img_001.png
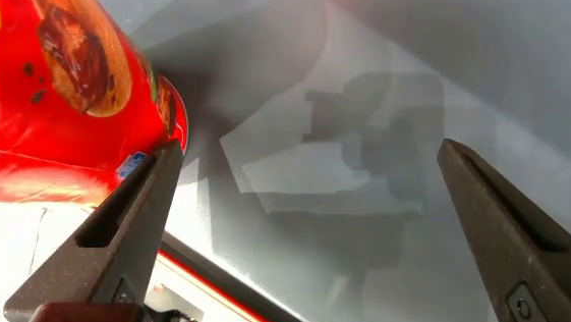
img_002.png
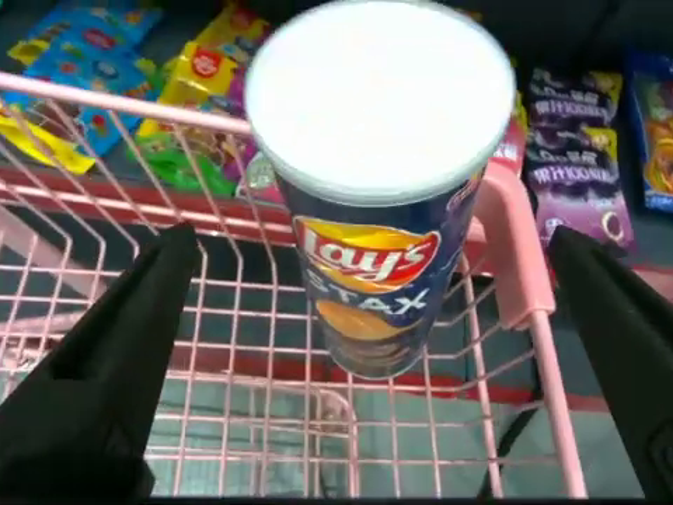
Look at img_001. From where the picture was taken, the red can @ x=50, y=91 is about 72 mm away.
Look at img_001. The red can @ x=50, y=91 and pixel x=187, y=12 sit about 112 mm from each other.
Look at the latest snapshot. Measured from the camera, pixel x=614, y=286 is 99 mm away.
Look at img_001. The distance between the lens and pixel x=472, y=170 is 105 mm.
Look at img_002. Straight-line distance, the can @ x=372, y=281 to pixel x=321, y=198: 46 mm.
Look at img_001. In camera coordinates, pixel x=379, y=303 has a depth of 155 mm.
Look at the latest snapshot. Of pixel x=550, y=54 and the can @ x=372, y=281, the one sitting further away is pixel x=550, y=54.
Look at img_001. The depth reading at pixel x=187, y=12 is 166 mm.
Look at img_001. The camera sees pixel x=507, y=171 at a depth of 169 mm.
